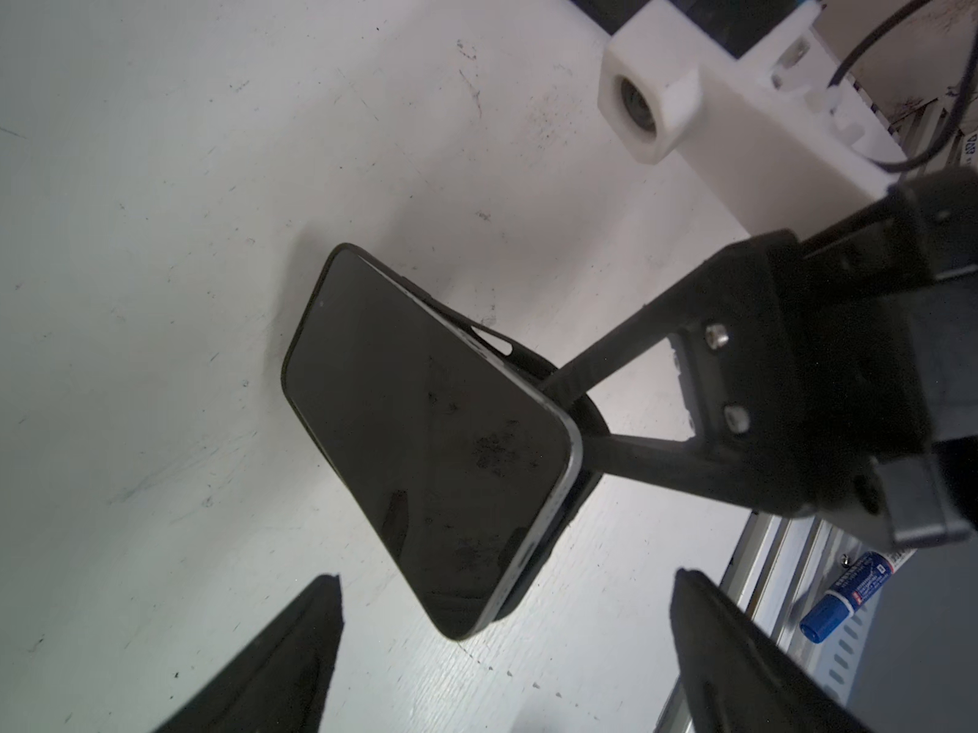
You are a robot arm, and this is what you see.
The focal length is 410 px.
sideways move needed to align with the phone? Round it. From here, 2 cm left.
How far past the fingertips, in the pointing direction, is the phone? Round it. About 4 cm.
